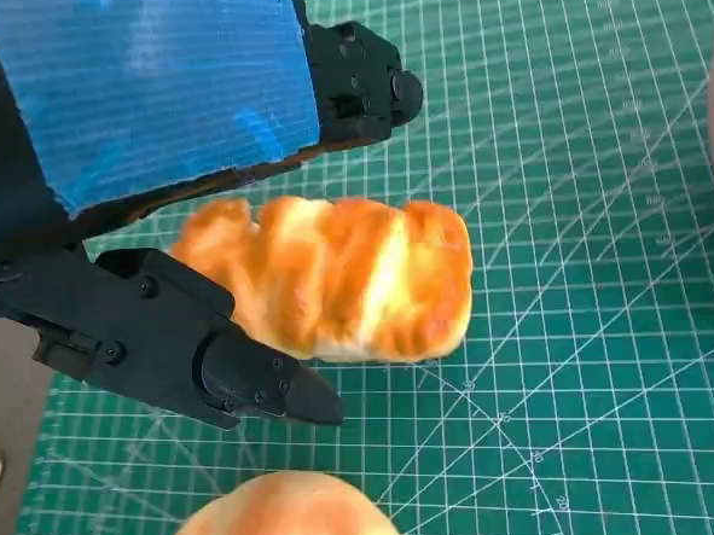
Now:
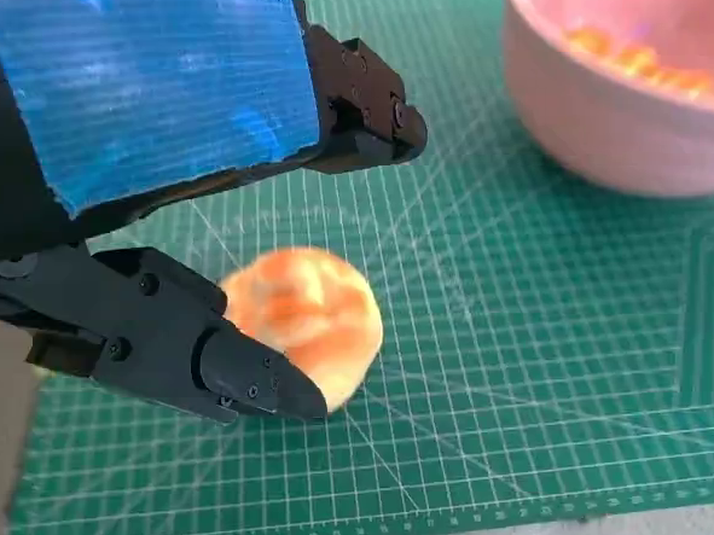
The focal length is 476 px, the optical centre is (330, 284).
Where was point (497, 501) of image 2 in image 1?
out of view
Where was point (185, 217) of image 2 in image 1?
hidden
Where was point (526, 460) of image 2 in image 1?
out of view
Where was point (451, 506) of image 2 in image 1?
out of view
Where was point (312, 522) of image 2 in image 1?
out of view
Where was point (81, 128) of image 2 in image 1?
on the gripper
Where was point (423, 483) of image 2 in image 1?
out of view
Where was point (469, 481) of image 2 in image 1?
out of view
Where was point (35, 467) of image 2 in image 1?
out of view
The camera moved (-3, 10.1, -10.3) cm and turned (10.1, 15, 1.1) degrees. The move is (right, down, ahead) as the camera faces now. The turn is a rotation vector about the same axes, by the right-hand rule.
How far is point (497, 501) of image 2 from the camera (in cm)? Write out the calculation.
In image 1: out of view, so can't triangulate
Depth ≈ 20.0 cm
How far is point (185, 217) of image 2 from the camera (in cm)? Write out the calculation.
In image 1: hidden, so can't triangulate
Depth ≈ 28.2 cm
